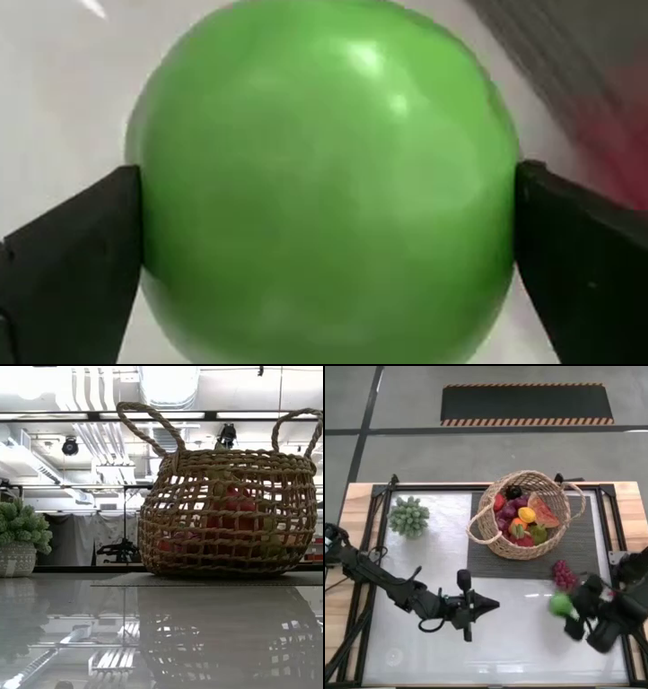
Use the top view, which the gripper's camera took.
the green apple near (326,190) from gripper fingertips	2.2 centimeters
